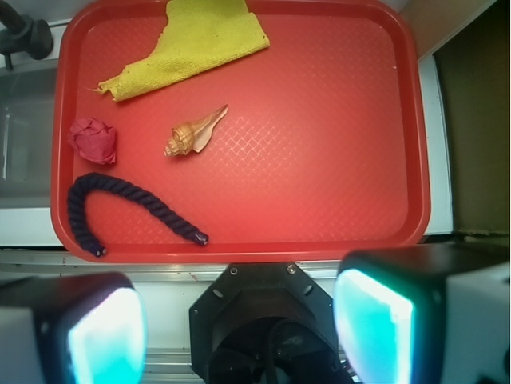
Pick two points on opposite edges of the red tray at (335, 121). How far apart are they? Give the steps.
Real size ~ 42.4 cm
Edges: (53, 131), (425, 131)
Size in the image = 425 - 53 = 372 px
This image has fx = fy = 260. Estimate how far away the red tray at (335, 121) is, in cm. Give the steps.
Depth = focal length * real size / size in the image = 260 * 42.4 / 372 = 29.6 cm
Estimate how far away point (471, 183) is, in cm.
28.0
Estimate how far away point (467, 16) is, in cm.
21.9
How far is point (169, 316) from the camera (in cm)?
28.8
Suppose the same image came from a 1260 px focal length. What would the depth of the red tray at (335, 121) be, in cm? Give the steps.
Depth = focal length * real size / size in the image = 1260 * 42.4 / 372 = 143.6 cm
